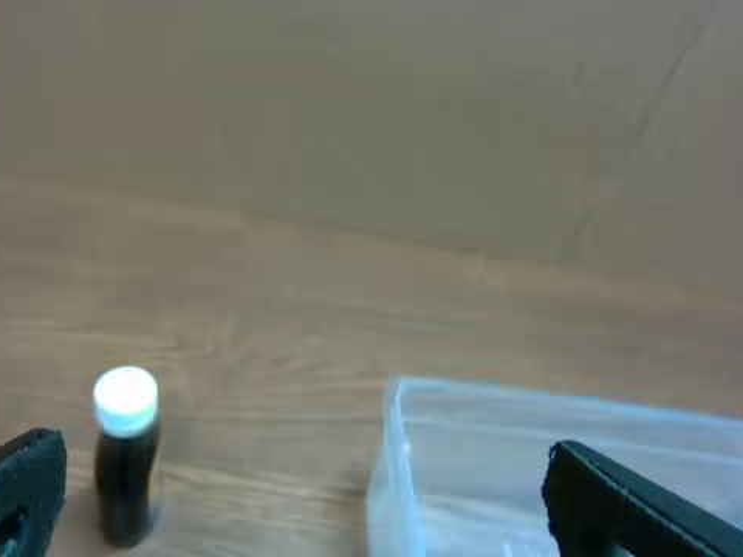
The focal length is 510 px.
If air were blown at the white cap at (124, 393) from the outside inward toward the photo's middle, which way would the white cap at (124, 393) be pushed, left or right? right
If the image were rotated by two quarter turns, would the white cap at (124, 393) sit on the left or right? right
